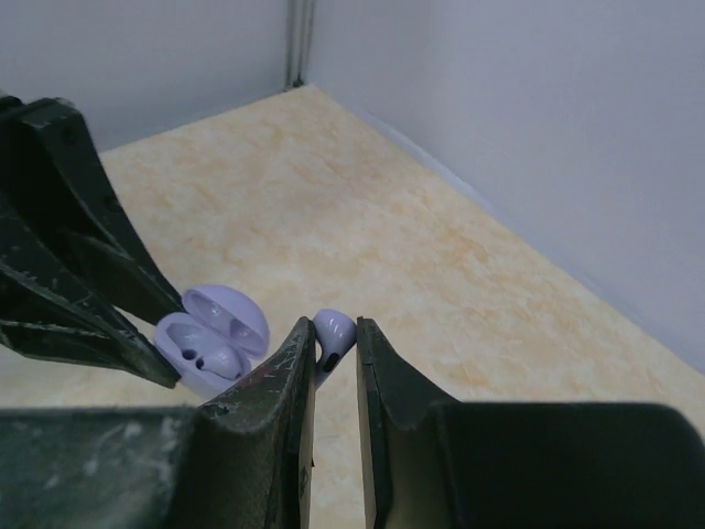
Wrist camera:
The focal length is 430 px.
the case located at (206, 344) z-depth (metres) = 0.192
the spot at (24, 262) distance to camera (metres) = 0.163
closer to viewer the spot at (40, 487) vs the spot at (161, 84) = spot at (40, 487)
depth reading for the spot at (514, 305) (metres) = 0.567
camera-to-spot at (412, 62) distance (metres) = 0.669
